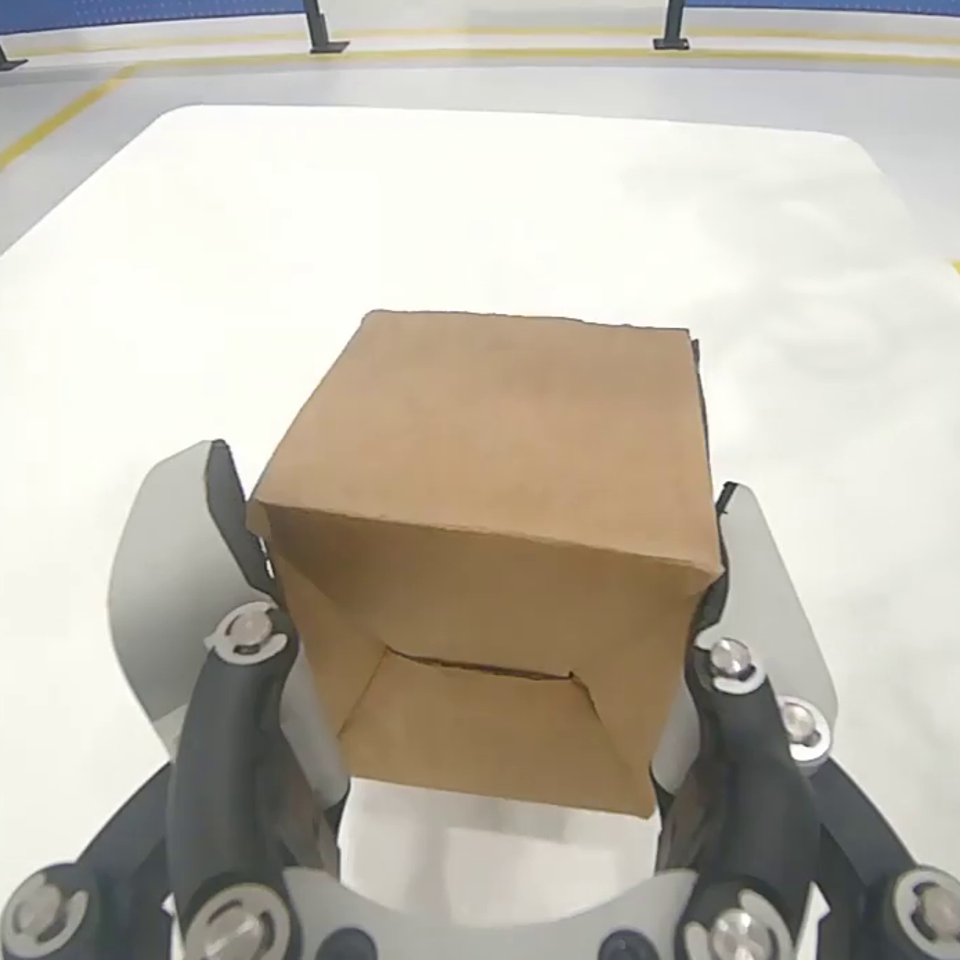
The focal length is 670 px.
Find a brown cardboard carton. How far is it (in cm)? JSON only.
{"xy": [483, 512], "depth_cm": 10.5}
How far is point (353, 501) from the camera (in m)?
0.107
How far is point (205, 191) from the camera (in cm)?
46.0
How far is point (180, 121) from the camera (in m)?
0.552
